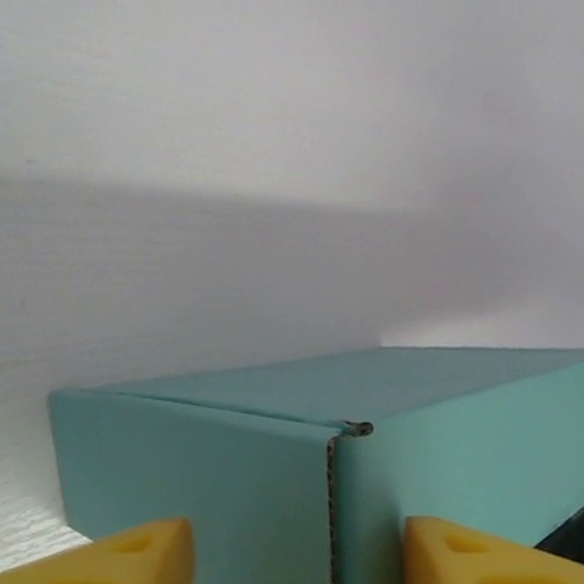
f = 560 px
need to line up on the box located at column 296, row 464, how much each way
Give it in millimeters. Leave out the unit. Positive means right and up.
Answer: (1, 16)
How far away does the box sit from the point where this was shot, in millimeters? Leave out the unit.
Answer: 88
